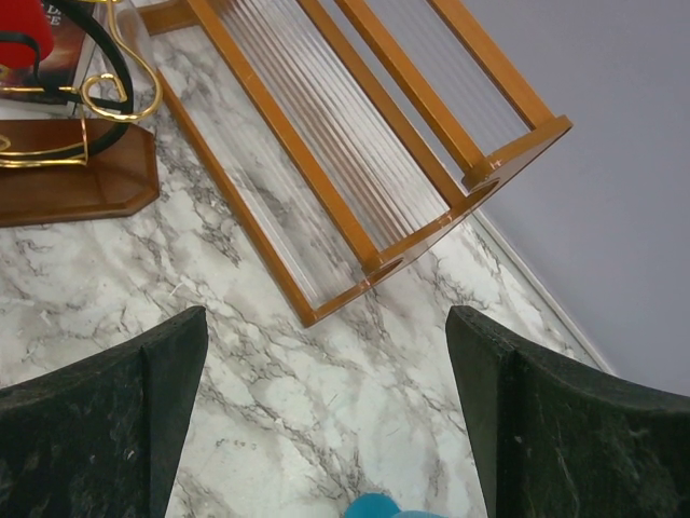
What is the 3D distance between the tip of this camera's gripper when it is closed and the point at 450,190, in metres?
0.343

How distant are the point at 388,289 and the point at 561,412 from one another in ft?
1.632

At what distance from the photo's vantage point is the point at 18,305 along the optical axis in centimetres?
44.4

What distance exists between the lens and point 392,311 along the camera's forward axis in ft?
1.841

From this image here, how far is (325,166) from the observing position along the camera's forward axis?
610 mm

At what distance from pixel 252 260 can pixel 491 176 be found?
0.326 metres

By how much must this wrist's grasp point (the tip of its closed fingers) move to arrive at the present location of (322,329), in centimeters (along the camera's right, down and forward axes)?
(-2.3, 6.7, 37.7)

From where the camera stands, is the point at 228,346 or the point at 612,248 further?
the point at 612,248

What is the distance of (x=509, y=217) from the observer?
63.9 centimetres

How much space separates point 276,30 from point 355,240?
460 mm

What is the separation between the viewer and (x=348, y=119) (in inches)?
25.65

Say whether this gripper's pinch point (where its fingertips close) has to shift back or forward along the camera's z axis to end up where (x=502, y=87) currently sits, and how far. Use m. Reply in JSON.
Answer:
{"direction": "forward", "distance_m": 0.184}

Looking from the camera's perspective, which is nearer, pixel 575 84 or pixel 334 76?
pixel 575 84

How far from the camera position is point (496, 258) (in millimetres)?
640

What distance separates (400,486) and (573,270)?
1.234ft

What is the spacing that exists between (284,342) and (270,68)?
0.417 metres

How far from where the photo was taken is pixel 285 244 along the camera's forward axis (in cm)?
55.1

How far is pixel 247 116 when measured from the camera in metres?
0.605

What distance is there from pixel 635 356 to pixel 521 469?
24.94 inches

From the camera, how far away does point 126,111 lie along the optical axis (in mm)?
426

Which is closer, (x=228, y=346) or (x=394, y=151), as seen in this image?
(x=228, y=346)

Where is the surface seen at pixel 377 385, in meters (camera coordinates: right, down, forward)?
(0.038, 0.153, 0.520)

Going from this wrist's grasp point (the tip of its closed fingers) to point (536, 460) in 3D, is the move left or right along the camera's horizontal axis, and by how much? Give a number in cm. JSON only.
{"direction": "right", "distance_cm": 4.4}

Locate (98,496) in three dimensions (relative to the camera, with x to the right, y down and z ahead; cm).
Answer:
(-4.8, 4.6, 8.2)

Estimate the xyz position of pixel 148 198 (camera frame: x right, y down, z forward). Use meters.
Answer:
(-0.242, -0.077, 0.514)

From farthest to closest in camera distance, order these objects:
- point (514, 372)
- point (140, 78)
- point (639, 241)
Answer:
point (140, 78) > point (639, 241) > point (514, 372)

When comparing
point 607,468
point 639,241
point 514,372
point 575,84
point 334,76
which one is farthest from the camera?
point 334,76
